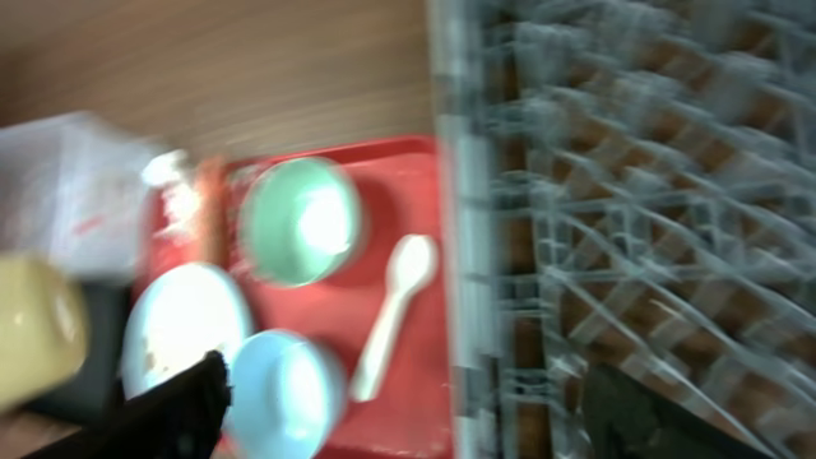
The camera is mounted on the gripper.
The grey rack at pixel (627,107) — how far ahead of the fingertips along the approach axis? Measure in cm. Around 25.1cm forward.
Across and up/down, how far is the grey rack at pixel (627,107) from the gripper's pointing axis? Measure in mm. Move the gripper 168mm to the right and 25mm up.
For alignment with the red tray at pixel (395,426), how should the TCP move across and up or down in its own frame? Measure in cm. The sideways and vertical offset from the gripper's axis to the red tray at pixel (395,426) is 0.8cm to the left and 23.5cm down.
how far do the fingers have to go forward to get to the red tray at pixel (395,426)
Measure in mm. About 183mm along the axis.
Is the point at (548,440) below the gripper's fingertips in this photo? Yes.
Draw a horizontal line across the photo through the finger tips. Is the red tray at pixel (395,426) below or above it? The red tray at pixel (395,426) appears below the finger tips in the photo.
